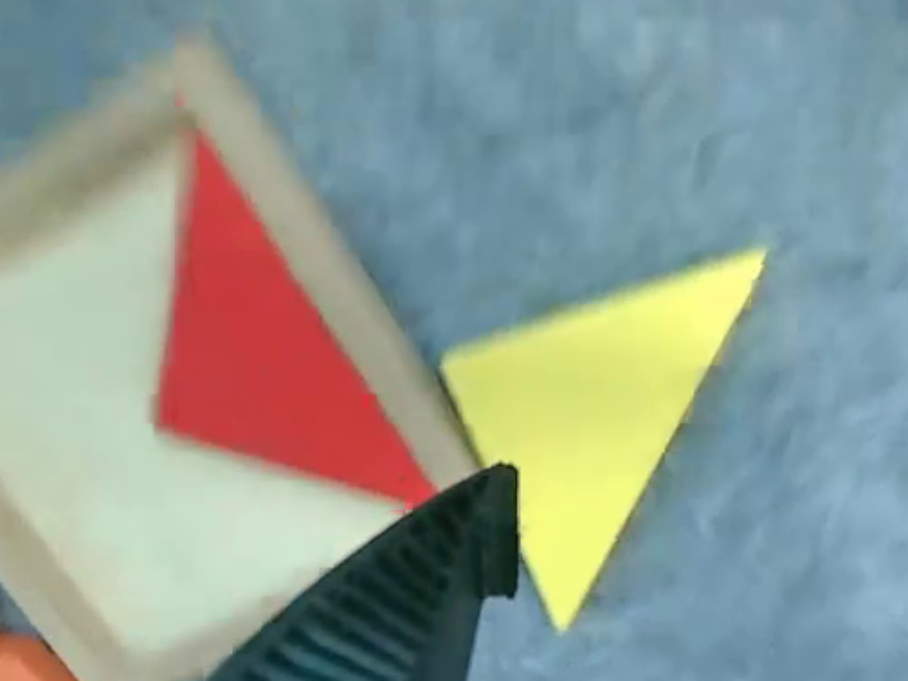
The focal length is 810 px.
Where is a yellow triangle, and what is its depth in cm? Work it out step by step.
Position in the image: (575, 395)
Endpoints: (478, 340), (666, 443)
Size in pixels = sqrt((666 - 478)^2 + (443 - 340)^2) = 214 px
True size ≈ 4.4 cm
Depth = focal length * true size / size in pixels = 810 * 4.4 / 214 = 16.7 cm
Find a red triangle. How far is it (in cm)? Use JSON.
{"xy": [258, 382], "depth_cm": 17.4}
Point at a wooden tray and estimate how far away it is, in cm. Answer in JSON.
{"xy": [143, 544], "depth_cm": 20.0}
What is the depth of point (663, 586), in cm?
18.3
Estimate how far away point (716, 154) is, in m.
0.155
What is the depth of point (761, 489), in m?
0.173
